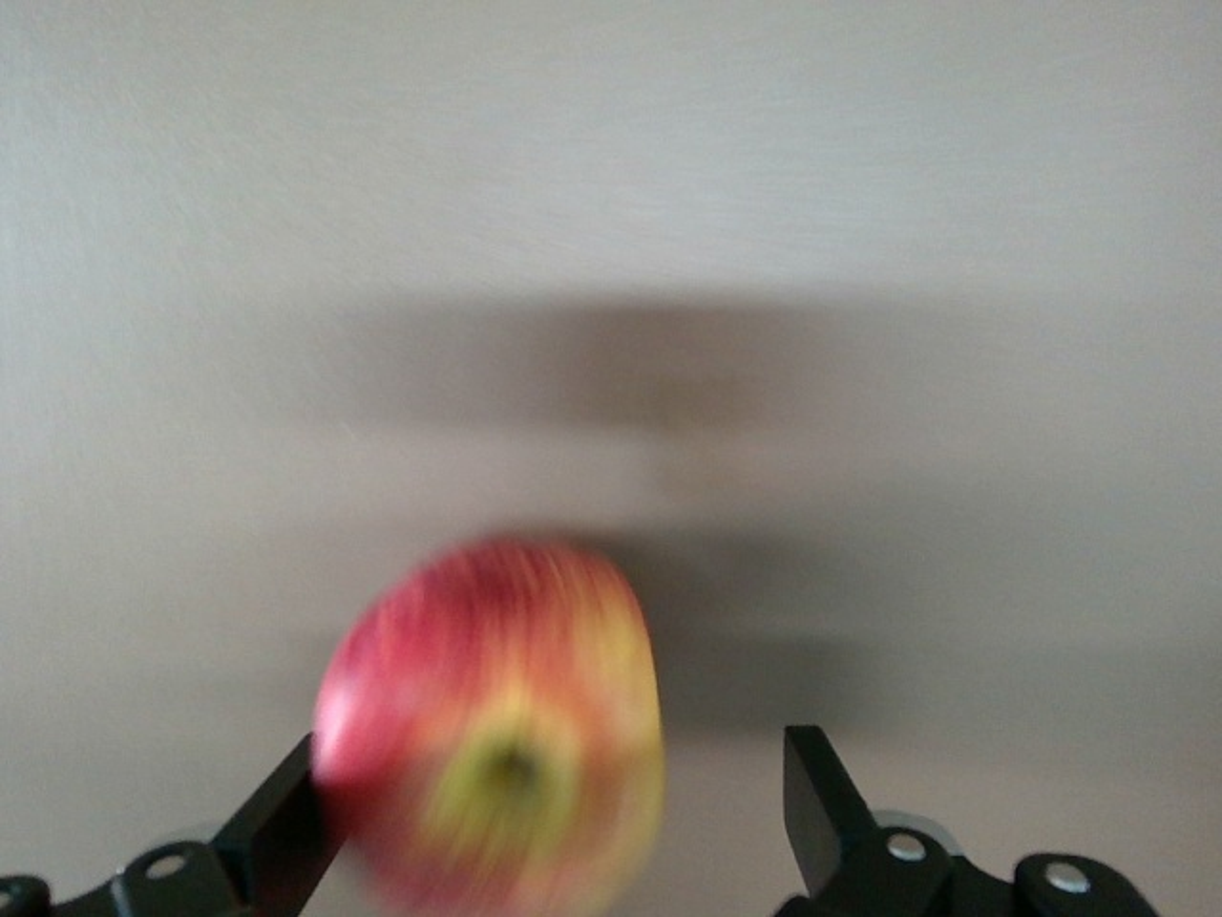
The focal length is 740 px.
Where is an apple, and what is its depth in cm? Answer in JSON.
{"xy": [489, 772], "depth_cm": 12.9}
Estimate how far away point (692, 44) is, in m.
0.15
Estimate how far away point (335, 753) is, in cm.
12.9
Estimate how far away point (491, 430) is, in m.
0.18
